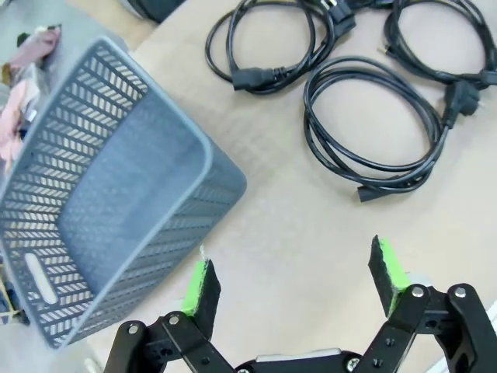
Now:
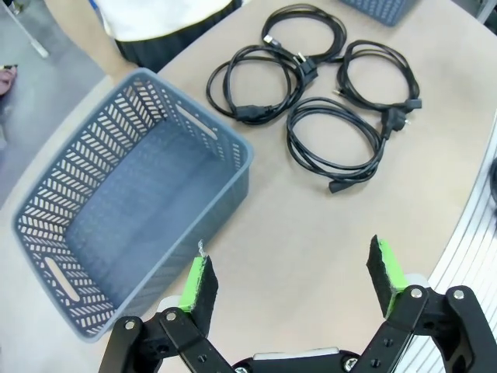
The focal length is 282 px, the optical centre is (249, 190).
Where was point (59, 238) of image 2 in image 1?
[50, 226]
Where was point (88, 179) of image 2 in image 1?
[69, 165]
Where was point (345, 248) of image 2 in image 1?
[367, 280]
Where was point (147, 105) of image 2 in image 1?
[124, 75]
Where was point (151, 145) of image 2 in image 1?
[137, 122]
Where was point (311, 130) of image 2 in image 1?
[341, 105]
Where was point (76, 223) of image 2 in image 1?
[66, 210]
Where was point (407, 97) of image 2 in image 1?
[482, 67]
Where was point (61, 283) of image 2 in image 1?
[38, 283]
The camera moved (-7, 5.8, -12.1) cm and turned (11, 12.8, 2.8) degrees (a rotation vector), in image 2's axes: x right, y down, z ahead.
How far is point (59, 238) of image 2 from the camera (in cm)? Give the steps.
Match in image 1: (50, 226)
Lens distortion: too large to triangulate
Depth ≈ 39.8 cm
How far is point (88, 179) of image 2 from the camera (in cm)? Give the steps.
Match in image 1: (69, 165)
Lens distortion: too large to triangulate
Depth ≈ 40.3 cm
